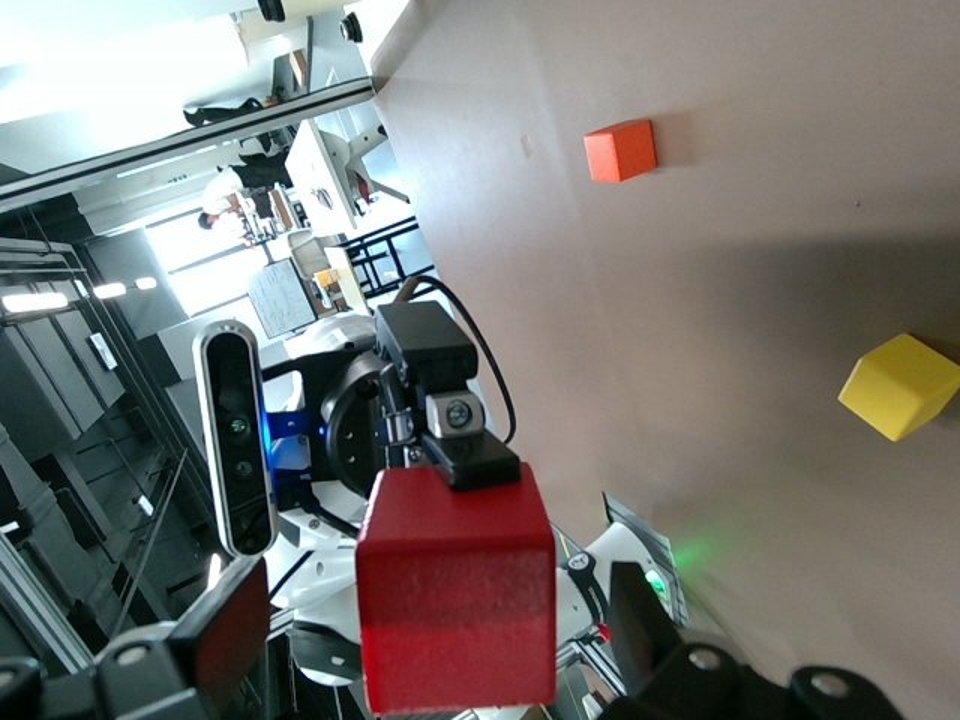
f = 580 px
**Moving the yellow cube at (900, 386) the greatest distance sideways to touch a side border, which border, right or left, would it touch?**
left

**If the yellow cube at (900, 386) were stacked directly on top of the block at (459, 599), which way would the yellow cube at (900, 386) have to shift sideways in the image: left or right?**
left

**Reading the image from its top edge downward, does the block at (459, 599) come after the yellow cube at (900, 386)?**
yes

